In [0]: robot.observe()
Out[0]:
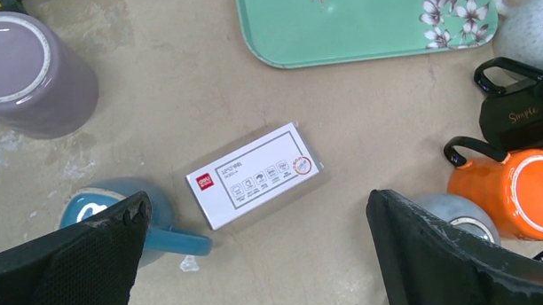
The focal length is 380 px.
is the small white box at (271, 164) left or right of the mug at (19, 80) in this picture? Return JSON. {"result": "right"}
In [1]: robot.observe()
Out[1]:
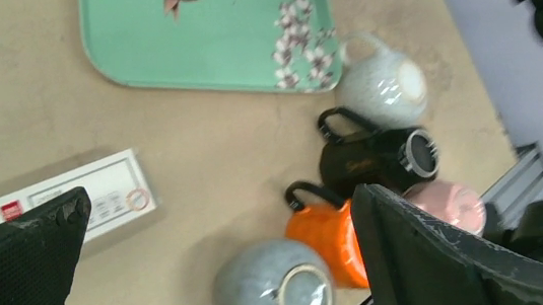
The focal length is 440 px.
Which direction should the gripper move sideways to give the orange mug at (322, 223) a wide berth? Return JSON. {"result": "left"}
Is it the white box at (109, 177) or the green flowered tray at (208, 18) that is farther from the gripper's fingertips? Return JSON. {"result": "green flowered tray"}
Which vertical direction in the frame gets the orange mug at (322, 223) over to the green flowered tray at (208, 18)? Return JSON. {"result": "up"}
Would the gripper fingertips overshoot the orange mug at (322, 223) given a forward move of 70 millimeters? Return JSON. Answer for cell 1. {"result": false}
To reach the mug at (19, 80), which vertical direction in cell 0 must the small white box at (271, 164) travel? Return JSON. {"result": "up"}
